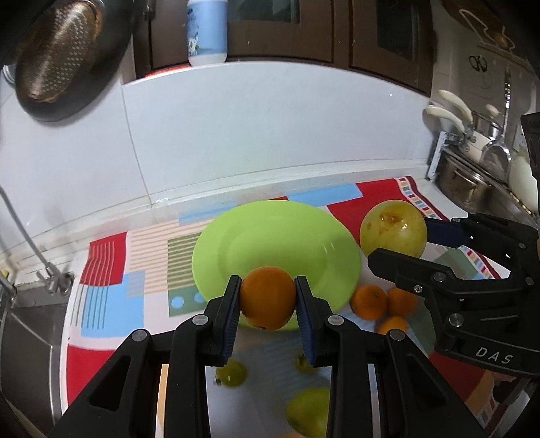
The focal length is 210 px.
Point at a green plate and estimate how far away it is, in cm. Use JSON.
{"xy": [297, 238], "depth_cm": 29.7}
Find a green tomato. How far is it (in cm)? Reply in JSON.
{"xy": [233, 374], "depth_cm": 14.7}
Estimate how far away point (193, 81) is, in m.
0.21
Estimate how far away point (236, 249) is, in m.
0.28
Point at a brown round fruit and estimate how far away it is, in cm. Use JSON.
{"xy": [267, 289], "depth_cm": 9.6}
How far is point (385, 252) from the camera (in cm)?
10.2
